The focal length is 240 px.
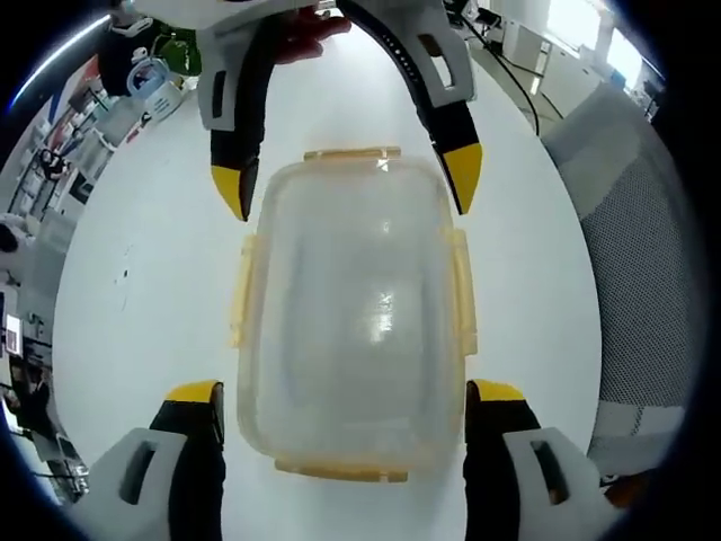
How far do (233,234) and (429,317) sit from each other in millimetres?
192

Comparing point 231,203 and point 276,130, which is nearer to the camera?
point 231,203

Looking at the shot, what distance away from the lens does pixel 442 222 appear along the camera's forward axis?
7.36 inches

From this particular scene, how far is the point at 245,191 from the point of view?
131mm

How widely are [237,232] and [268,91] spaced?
0.303 m

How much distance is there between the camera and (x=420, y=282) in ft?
0.548

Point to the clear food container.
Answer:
(352, 310)

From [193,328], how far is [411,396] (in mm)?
199

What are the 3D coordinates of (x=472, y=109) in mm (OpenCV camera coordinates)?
(163, -224, 242)

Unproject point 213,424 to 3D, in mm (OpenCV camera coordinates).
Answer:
(-51, 54, 62)

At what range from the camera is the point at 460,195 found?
11.7 centimetres

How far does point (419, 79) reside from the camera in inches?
2.92

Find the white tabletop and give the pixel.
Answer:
(147, 294)

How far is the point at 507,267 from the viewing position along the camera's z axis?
170 mm

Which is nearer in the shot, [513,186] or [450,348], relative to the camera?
[450,348]

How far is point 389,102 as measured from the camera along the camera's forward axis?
25.8 cm

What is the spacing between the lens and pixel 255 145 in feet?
0.376

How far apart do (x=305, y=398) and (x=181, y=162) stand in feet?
1.264
